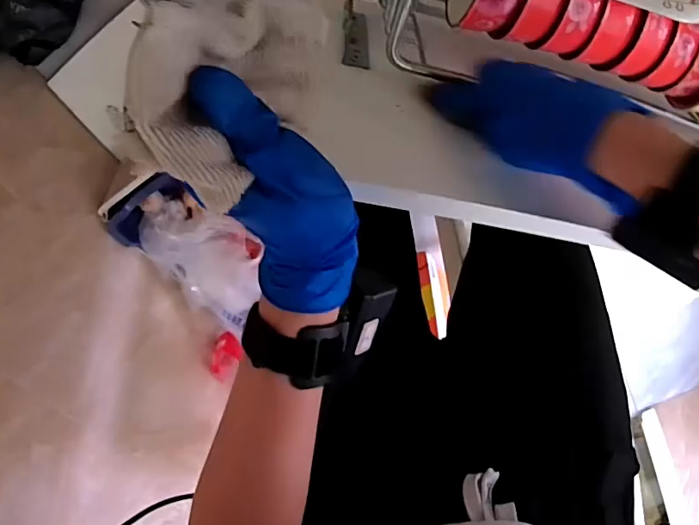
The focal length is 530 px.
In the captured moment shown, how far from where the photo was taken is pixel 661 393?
188.1 centimetres

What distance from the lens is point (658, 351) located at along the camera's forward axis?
1775 millimetres

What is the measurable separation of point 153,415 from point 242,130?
832mm

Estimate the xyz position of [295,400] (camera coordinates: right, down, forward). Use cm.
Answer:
(-2.9, 7.4, 27.6)

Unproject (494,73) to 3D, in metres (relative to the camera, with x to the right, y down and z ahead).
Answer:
(0.089, -0.118, 0.307)

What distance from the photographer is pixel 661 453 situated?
1829 millimetres

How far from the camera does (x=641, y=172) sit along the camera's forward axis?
8.54 inches

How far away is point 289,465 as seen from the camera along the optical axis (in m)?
0.280

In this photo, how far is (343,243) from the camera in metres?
0.248

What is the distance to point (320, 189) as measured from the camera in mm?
217

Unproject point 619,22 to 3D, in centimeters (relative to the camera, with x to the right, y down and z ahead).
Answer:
(21.9, -19.7, 36.2)

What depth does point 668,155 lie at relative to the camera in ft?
0.691

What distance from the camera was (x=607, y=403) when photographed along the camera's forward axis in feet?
1.337
